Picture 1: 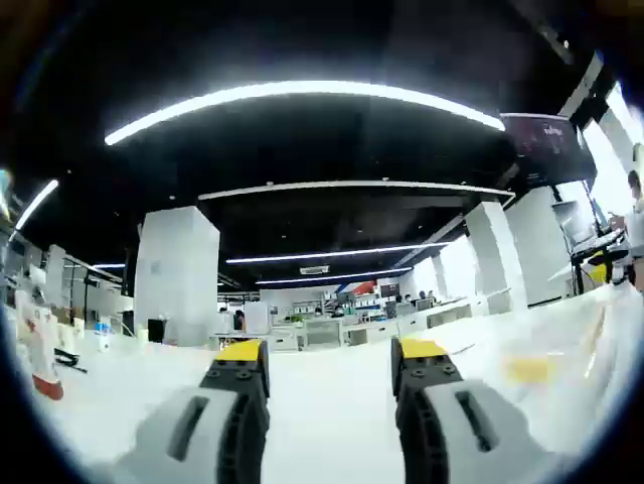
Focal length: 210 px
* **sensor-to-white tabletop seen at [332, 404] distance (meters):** 0.32
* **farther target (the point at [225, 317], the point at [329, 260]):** point at [329, 260]
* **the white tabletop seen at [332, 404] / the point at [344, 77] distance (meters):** 1.95
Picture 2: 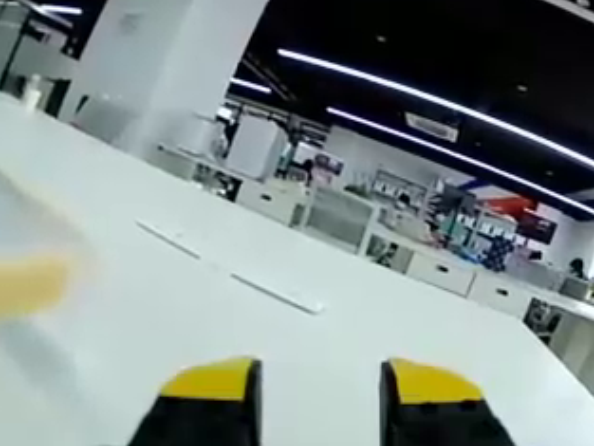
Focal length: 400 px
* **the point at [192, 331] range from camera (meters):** 0.32
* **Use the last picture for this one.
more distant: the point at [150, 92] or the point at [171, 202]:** point at [150, 92]
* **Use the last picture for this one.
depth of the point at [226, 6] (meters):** 3.14
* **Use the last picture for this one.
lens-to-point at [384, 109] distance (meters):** 4.48
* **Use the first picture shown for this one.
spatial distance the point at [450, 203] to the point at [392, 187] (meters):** 1.34
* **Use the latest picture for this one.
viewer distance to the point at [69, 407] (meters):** 0.17
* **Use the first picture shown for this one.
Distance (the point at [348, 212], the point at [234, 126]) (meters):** 2.28
